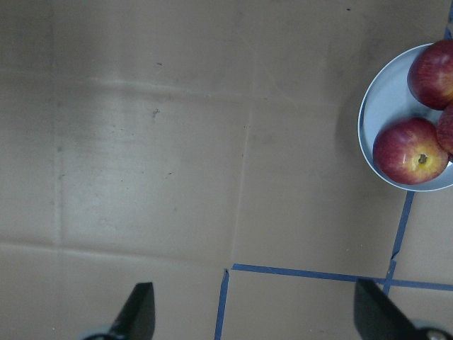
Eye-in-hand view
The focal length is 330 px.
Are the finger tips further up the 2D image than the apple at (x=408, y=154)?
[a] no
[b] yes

[a]

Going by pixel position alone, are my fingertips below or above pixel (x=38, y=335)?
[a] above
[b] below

[a]

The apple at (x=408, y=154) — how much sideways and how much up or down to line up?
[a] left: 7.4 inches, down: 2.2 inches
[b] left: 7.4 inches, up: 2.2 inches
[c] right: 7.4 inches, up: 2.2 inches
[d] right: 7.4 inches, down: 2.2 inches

[c]

